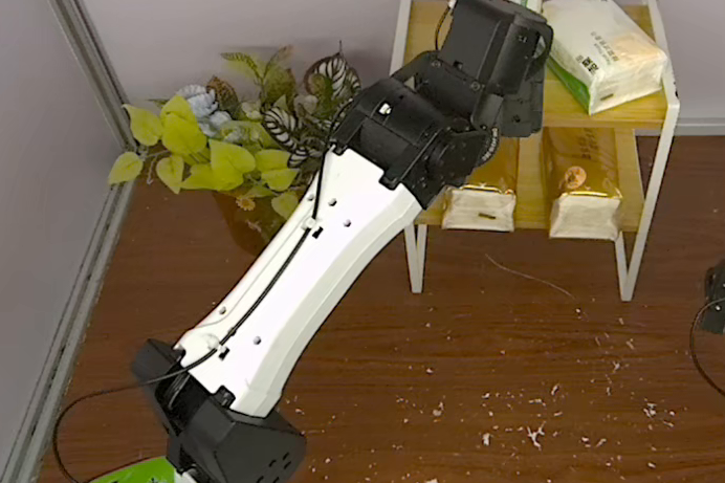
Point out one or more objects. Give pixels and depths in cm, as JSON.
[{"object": "potted plant in glass vase", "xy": [239, 132], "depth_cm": 93.7}, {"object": "wooden two-tier shelf white frame", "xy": [594, 175], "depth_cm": 84.6}]
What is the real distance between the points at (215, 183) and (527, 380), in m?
0.454
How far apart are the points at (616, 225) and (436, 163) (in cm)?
41.8
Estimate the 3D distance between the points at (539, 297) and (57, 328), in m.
0.676
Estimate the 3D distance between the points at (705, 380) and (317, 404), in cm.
50.6
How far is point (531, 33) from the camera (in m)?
0.546
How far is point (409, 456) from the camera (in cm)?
89.9
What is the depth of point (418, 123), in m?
0.508
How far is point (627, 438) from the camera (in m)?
0.909
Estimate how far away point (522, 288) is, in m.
1.051
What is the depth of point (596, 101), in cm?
76.4
